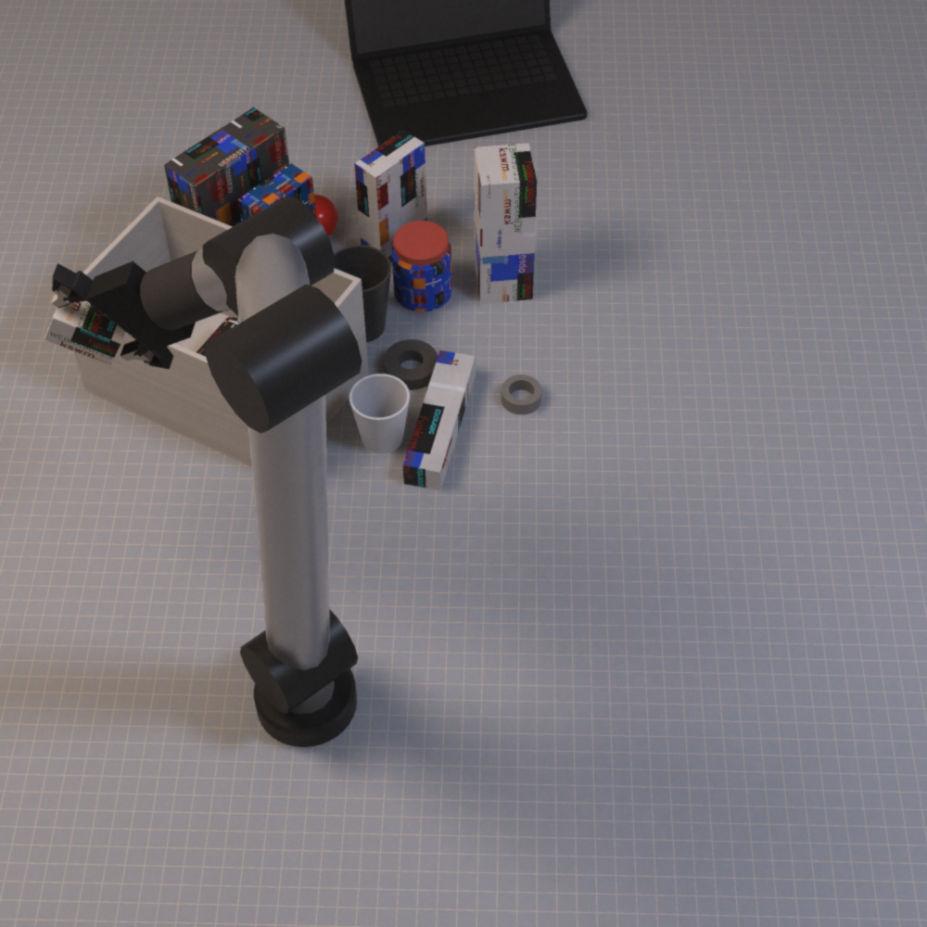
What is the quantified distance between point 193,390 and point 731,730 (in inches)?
29.03

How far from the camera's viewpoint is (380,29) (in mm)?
2463

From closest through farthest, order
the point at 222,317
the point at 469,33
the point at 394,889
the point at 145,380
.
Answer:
the point at 394,889, the point at 145,380, the point at 222,317, the point at 469,33

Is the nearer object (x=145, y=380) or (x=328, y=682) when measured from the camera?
(x=328, y=682)

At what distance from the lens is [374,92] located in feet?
7.99

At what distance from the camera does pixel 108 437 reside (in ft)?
6.71

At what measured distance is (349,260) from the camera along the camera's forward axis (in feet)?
6.92

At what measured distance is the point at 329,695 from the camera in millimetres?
1766

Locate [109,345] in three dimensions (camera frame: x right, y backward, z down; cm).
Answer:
(-36.0, -167.5, -12.0)

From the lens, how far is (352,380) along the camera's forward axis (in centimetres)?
207.1

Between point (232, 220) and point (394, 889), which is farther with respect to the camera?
point (232, 220)

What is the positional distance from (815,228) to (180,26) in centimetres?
103.0

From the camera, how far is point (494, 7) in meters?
2.48

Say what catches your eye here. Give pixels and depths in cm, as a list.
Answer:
- jar (422, 266): 210.6 cm

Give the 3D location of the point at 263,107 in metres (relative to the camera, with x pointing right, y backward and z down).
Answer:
(-0.295, -2.433, -0.527)

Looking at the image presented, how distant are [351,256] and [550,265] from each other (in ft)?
0.94

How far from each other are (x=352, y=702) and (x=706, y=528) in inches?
18.88

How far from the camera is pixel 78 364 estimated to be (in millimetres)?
2053
